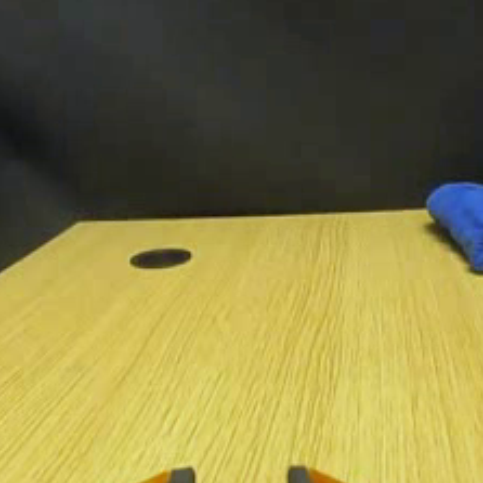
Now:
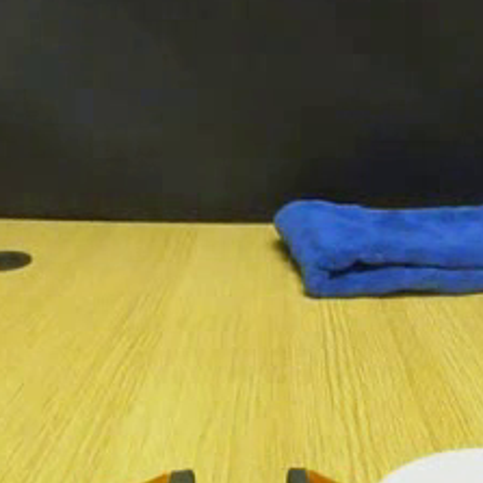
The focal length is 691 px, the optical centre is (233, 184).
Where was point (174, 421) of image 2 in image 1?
[381, 395]
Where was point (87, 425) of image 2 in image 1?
[300, 406]
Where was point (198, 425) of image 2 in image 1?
[405, 398]
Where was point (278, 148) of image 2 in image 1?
[427, 133]
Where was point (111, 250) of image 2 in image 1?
[272, 242]
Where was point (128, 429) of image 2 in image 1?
[339, 406]
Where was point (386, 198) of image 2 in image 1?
out of view
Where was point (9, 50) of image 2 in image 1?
[151, 52]
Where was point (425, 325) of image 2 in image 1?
out of view
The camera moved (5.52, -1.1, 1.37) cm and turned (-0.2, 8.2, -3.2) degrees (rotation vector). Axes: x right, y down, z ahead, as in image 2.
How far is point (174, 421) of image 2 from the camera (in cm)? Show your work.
Same point in image 1: (381, 395)
Lens distortion: too large to triangulate
Depth by eye ≈ 35.1 cm
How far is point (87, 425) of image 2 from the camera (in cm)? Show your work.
Same point in image 1: (300, 406)
Lens distortion: too large to triangulate
Depth by eye ≈ 34.3 cm
